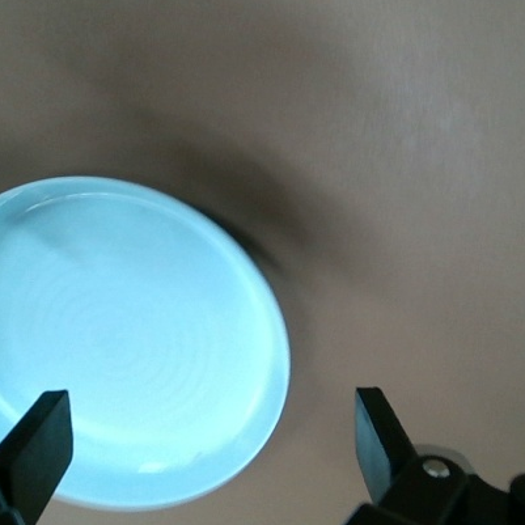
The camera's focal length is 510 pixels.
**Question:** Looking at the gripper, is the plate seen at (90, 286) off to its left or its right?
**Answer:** The plate seen at (90, 286)? left.

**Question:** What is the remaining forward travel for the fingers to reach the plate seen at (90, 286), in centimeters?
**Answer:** That'd be 9.0cm.

